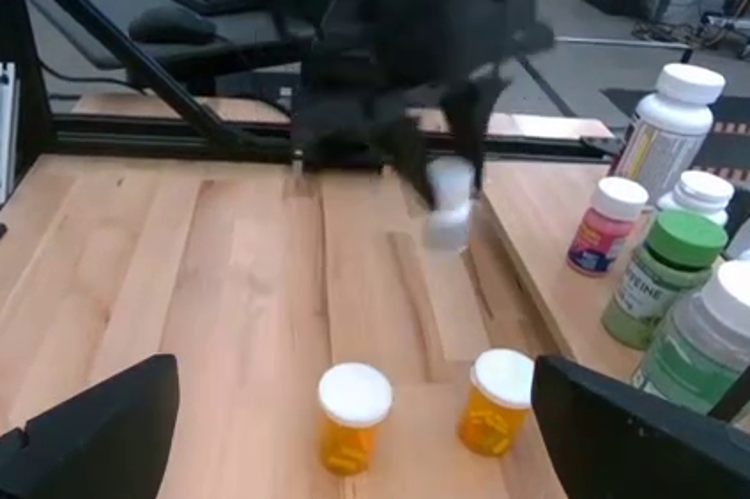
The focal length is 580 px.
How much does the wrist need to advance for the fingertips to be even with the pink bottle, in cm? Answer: 35.6 cm
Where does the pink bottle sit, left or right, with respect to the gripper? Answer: right
